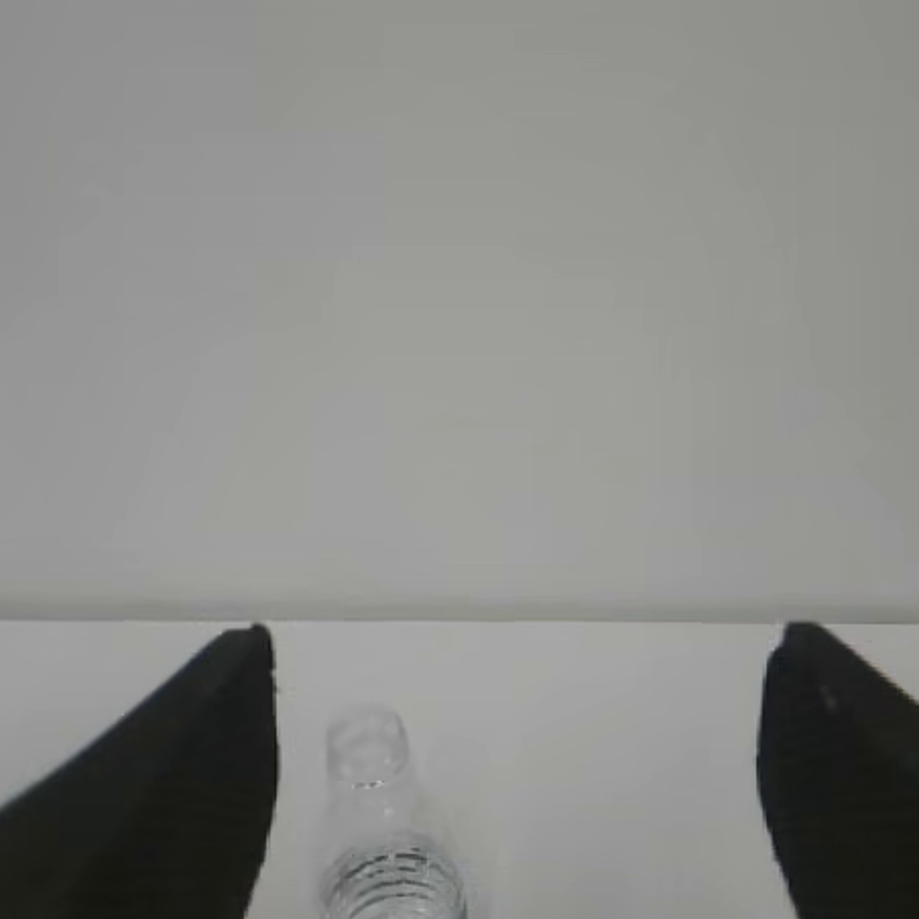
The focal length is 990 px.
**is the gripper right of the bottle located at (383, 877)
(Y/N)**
Y

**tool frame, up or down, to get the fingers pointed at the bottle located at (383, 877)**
Down

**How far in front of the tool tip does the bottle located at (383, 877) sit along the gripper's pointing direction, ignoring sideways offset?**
Approx. 18cm

